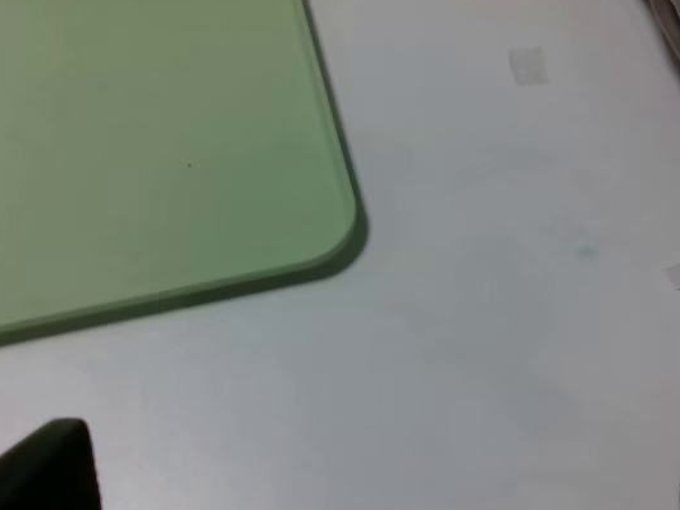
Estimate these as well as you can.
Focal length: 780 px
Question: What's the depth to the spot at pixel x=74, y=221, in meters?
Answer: about 0.417 m

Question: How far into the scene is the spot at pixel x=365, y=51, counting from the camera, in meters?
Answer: about 0.480 m

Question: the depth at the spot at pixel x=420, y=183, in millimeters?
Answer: about 426 mm

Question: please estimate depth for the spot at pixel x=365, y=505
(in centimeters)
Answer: about 33.9 cm

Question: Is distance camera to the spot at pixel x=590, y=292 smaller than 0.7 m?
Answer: yes

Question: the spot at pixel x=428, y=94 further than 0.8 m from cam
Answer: no

